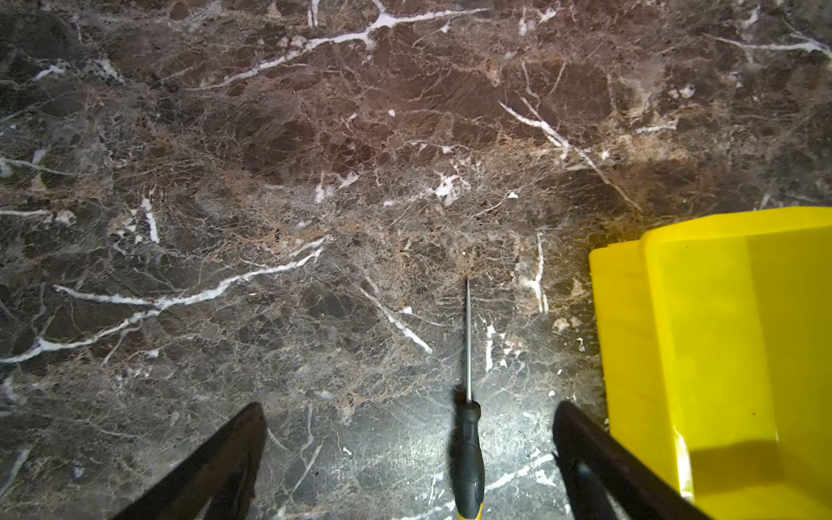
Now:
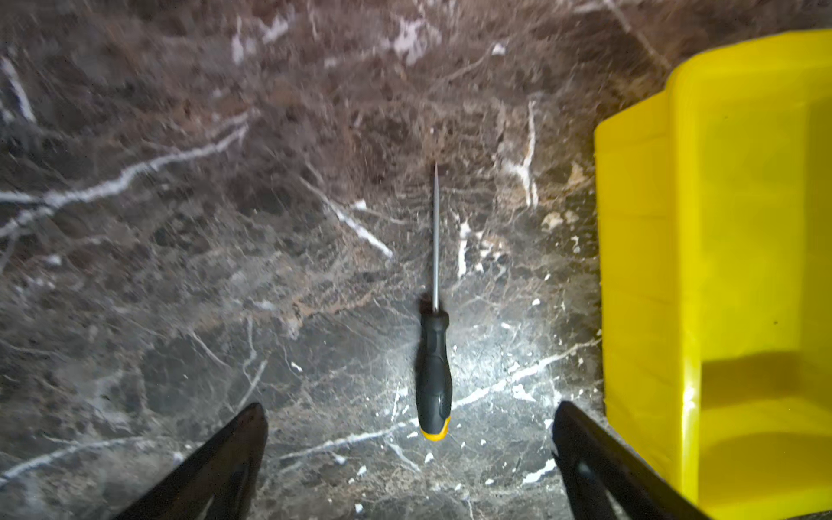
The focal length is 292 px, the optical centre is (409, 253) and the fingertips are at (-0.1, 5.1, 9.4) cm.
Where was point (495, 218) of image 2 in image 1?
[515, 322]
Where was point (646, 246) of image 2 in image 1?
[636, 355]
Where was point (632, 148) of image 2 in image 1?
[618, 278]
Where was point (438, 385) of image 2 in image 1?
[473, 471]
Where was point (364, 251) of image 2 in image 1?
[409, 348]
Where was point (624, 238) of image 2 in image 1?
[619, 345]
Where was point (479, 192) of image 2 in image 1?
[502, 301]
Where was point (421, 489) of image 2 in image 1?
out of view
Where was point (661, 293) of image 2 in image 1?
[651, 396]
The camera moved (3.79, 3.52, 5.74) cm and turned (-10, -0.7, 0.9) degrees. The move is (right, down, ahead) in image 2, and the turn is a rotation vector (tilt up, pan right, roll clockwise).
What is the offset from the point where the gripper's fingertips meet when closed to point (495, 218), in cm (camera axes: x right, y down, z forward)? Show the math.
Same point in image 1: (515, 322)
Lens distortion: small, but non-square pixels can throw off triangulation
Estimated depth: about 21.9 cm
Right of the camera: about 6.5 cm
Down from the camera: about -2.4 cm
From the fingertips = (right, down, depth) - fingertips = (6.5, -2.4, 21.9) - (-0.1, 5.1, 9.4) = (6.6, -7.5, 12.5) cm
Between the fingers? no
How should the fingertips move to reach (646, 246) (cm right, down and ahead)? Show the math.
Same point in image 1: (636, 355)
Lens distortion: small, but non-square pixels can throw off triangulation
Estimated depth: about 17.4 cm
Right of the camera = (x - centre x) * depth / focal length = (646 - 409) * 17.4 / 292 = 14.1 cm
Down from the camera = (y - centre y) * depth / focal length = (246 - 253) * 17.4 / 292 = -0.4 cm
From the fingertips = (right, down, depth) - fingertips = (14.1, -0.4, 17.4) - (-0.1, 5.1, 9.4) = (14.2, -5.5, 8.0) cm
Between the fingers? no
